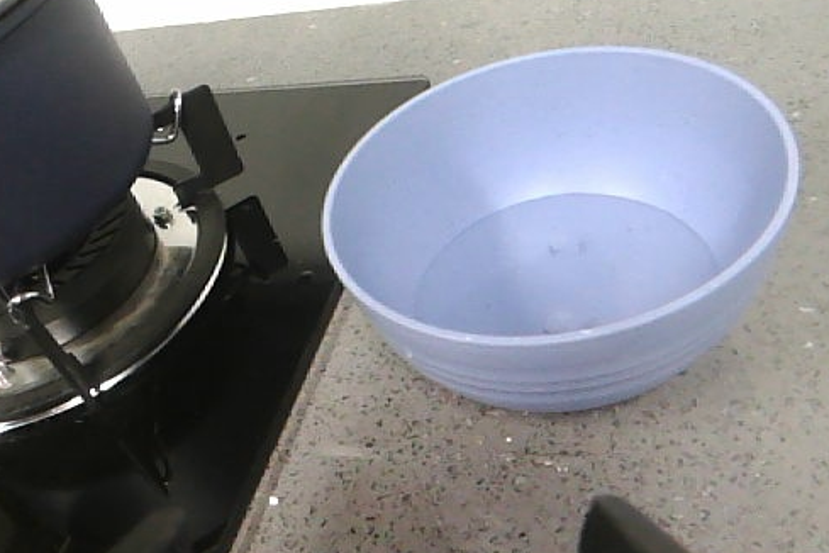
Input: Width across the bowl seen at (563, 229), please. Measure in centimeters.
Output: roughly 13.6 cm
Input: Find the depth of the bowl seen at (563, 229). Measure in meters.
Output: The bowl seen at (563, 229) sits about 0.330 m away.
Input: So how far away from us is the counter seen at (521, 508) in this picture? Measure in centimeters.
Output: It's about 26.8 cm away.
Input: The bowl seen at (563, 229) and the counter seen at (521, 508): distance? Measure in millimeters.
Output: Roughly 119 mm in a straight line.
